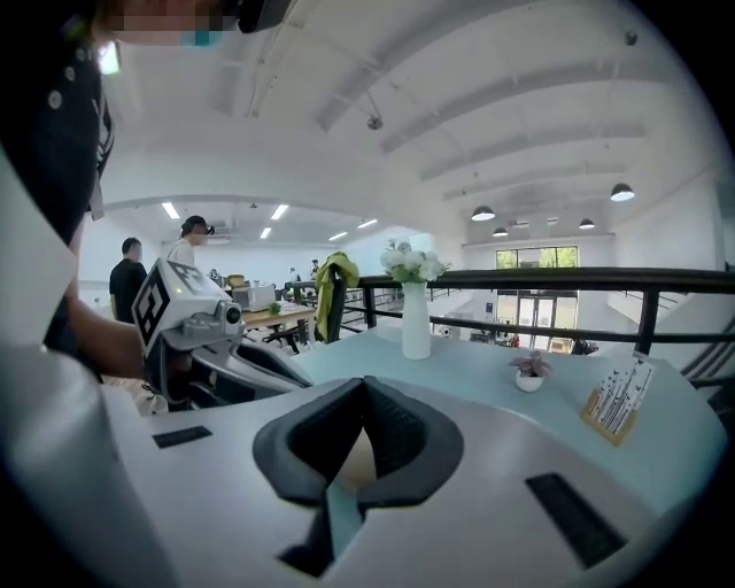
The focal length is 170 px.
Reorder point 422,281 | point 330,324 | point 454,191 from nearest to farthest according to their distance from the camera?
point 422,281
point 330,324
point 454,191

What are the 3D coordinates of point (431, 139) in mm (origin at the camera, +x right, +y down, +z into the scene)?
(1342, -3075, 2770)

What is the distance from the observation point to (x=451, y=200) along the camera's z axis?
16.023ft

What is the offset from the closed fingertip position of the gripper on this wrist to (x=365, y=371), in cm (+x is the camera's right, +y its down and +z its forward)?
(0.7, 18.3, 36.7)

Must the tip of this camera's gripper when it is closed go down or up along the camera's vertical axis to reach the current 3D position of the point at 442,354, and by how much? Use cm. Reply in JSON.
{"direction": "down", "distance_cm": 15.9}

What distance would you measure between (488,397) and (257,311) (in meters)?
1.894

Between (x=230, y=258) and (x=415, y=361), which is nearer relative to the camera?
(x=415, y=361)

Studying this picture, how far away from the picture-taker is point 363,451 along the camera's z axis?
8.59 inches

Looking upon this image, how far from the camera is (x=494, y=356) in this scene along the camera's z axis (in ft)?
1.469

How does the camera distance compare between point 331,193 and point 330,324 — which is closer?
point 330,324

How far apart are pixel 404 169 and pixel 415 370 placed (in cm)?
478.2

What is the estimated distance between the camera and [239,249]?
5184 mm

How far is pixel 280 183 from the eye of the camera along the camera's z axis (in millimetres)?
2310

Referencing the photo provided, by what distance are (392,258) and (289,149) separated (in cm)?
311.0

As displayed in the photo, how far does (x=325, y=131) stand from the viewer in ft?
7.727

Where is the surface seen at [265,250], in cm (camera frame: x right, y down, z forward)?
(-358.3, -139.7, 567.8)

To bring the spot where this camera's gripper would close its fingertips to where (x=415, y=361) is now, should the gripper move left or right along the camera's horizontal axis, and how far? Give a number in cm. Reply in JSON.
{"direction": "right", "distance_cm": 16.0}

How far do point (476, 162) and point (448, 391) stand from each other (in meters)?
4.841

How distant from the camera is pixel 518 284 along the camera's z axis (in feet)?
1.716

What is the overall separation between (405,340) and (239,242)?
6.698 meters

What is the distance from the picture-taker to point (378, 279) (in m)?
1.085

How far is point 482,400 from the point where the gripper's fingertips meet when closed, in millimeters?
365

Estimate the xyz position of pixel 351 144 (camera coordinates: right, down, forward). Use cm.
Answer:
(-26.4, -283.6, 279.5)

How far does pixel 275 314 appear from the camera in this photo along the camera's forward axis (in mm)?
1487

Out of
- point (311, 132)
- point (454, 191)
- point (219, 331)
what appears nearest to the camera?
point (219, 331)

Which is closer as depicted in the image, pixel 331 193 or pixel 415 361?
pixel 415 361

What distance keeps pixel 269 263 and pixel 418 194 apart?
17.709ft
